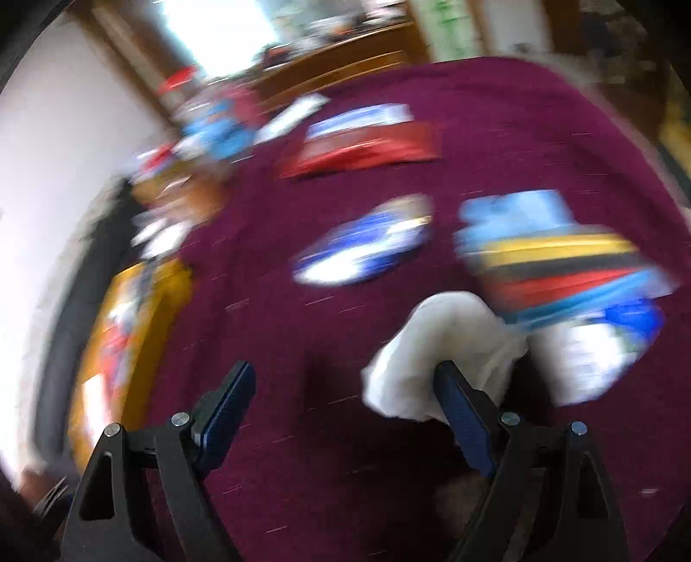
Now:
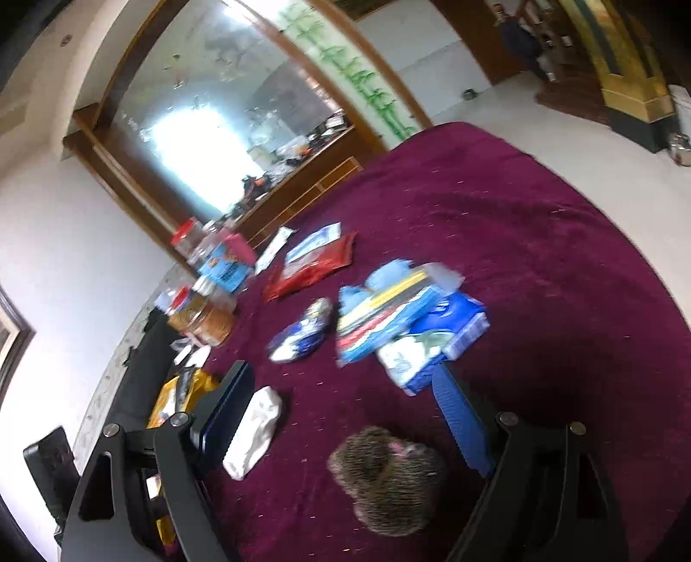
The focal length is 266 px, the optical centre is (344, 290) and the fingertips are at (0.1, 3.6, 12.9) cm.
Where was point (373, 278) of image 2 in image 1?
[520, 201]
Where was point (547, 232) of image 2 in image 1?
[683, 259]
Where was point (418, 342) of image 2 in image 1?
[612, 337]
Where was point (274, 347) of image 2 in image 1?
[309, 260]
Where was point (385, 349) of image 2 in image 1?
[574, 330]
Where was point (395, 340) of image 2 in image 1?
[587, 323]
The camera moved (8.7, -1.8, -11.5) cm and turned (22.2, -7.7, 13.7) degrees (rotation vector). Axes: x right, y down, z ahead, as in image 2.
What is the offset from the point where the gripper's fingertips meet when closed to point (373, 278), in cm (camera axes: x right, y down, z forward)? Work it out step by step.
Same point in image 1: (520, 201)
Lens distortion: too large to triangulate
Depth by eye ≈ 24.4 cm
Right of the camera = (x - centre x) * depth / focal length = (373 - 344) * 24.4 / 266 = 2.7 cm
Down from the camera = (y - centre y) * depth / focal length = (278 - 290) * 24.4 / 266 = -1.1 cm
From the fingertips = (right, down, depth) - fingertips = (2.7, -1.1, 24.4) - (0.1, 3.6, 12.9) = (2.6, -4.7, 11.5) cm
Between the fingers? no
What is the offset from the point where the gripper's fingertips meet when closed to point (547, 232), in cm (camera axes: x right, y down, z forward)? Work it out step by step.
Same point in image 1: (683, 259)
Lens distortion: too large to triangulate
Depth by eye ≈ 16.4 cm
Right of the camera ≈ 16.4 cm
Down from the camera ≈ -4.7 cm
From the fingertips = (right, down, depth) - fingertips = (16.4, -4.7, 16.4) - (0.1, 3.6, 12.9) = (16.3, -8.3, 3.5) cm
Between the fingers? no
